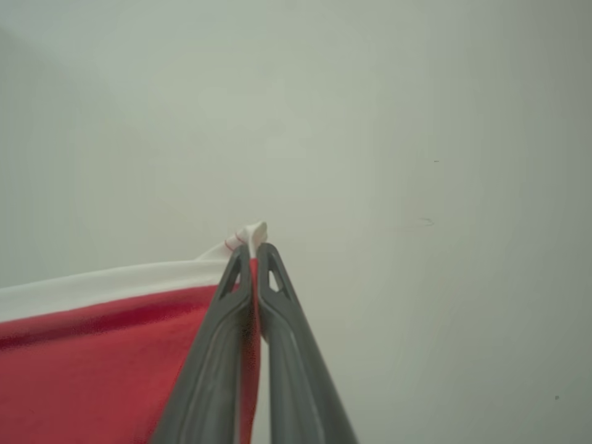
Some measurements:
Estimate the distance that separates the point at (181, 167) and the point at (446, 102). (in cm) 43.5 centimeters or so.
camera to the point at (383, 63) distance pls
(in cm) I'd estimate 52.7 centimeters.
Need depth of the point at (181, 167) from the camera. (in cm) Roughly 50.0 centimeters.
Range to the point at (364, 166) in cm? The camera is 49.0 centimeters from the point at (364, 166).
